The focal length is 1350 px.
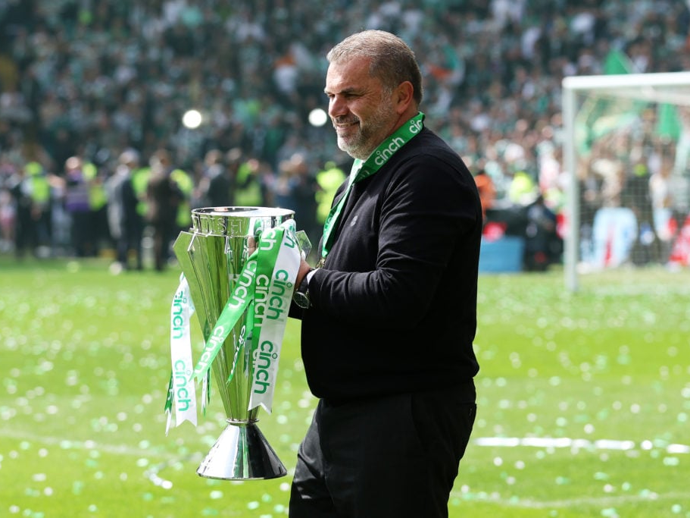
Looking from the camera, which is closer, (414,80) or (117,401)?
(414,80)

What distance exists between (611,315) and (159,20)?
2129 cm

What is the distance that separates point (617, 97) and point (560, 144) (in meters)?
4.76

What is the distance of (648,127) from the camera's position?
19.7 metres

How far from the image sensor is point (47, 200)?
26.5 metres

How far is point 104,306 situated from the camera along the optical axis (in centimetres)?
1676

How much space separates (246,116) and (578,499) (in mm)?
25438

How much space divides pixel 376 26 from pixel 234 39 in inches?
142

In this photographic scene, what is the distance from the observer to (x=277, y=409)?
30.7 ft

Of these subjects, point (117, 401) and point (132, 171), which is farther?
point (132, 171)

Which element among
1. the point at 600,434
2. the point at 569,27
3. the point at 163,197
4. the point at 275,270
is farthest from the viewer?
the point at 569,27

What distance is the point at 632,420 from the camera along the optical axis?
346 inches

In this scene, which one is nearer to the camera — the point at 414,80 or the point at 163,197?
the point at 414,80

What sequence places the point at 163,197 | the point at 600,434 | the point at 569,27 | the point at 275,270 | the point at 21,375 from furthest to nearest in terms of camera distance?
the point at 569,27 > the point at 163,197 > the point at 21,375 > the point at 600,434 > the point at 275,270

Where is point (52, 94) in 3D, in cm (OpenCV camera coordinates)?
(-681, -383, 3146)

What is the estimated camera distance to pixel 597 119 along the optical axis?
20.0 metres

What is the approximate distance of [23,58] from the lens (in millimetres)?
32539

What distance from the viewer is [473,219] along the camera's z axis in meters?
3.54

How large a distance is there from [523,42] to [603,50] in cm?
218

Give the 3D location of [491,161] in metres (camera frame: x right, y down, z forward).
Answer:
(2.67, -1.76, 24.54)

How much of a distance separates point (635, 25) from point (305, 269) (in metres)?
28.6

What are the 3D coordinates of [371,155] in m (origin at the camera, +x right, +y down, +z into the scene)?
(0.07, -0.28, 3.64)

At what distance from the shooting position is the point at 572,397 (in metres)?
9.75
